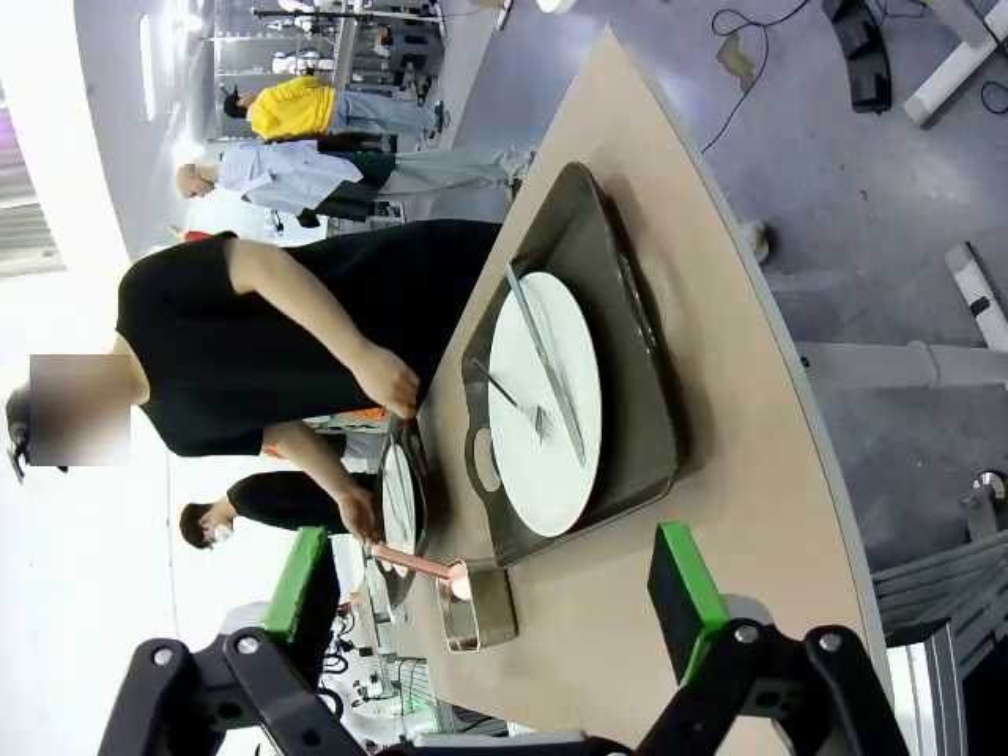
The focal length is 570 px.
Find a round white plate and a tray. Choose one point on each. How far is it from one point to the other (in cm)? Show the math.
Round white plate: at (547, 484), depth ~ 56.2 cm
Tray: at (575, 240), depth ~ 50.6 cm
Gap in the image plane ~ 23.1 cm
Depth gap = 56.2 - 50.6 = 5.6 cm
Total distance = sqrt(gap in the image plane**2 + depth gap**2) = sqrt(23.1**2 + 5.6**2) = 23.8 cm
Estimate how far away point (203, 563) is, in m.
3.794
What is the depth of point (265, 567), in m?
4.034
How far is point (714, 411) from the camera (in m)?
0.357
